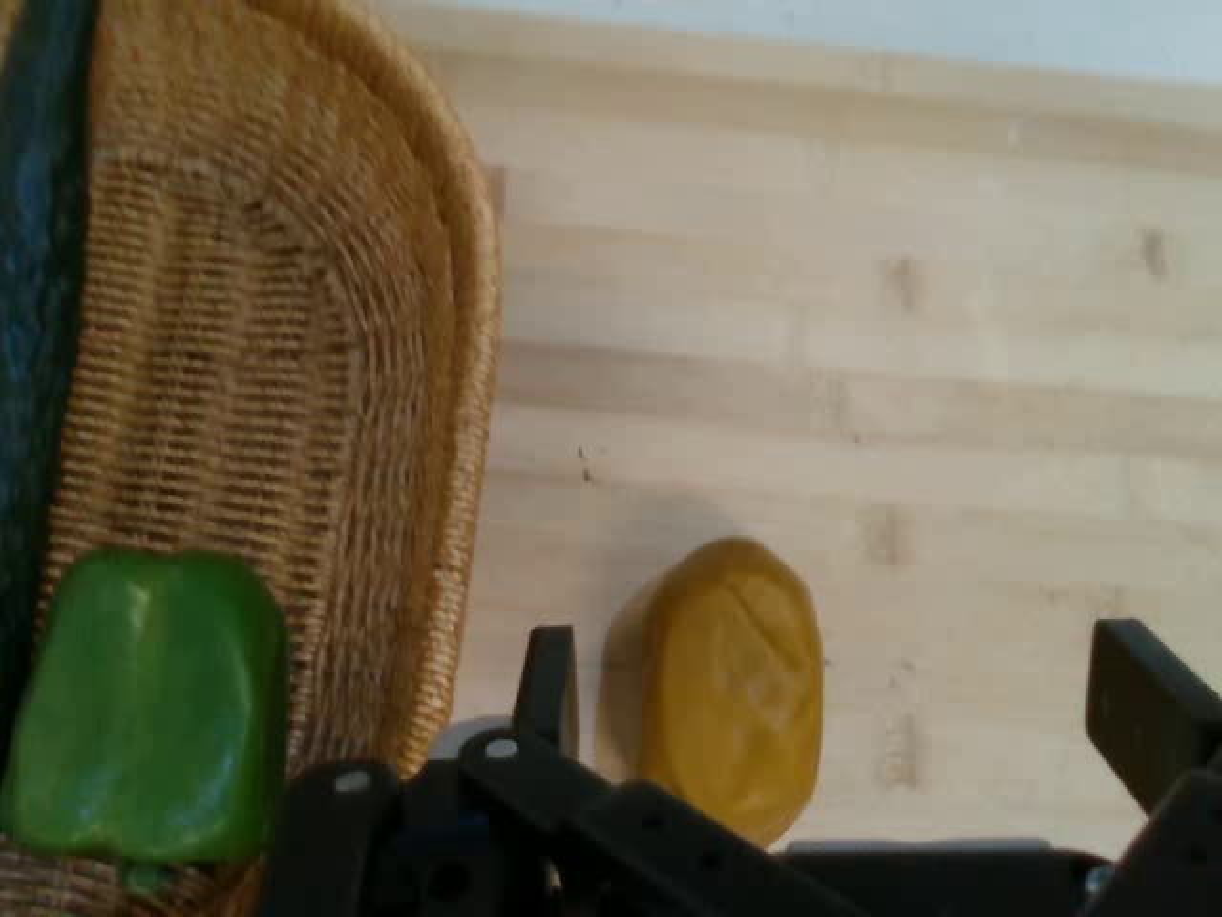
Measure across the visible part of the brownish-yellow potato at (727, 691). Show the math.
True size ~ 4.9 cm
Endpoints: (644, 689), (822, 694)
Size in the image = sqrt((822 - 644)**2 + (694 - 689)**2) = 178 px
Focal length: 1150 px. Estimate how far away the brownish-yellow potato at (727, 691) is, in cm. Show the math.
Depth = focal length * true size / size in the image = 1150 * 4.9 / 178 = 31.7 cm
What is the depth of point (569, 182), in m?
0.425
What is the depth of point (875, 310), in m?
0.417
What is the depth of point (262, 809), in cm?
29.6
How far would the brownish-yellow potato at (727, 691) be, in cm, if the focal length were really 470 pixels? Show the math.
Depth = focal length * true size / size in the image = 470 * 4.9 / 178 = 12.9 cm
